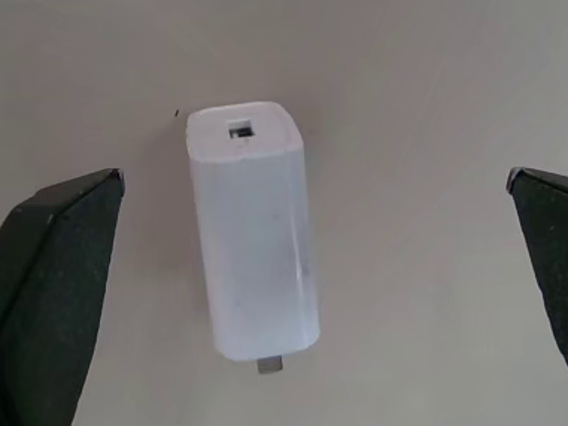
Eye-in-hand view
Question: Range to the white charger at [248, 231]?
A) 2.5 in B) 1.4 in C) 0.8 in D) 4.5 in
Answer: D

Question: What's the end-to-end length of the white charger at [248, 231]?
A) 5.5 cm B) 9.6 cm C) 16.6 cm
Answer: A

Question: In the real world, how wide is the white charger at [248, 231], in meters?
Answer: 0.022 m

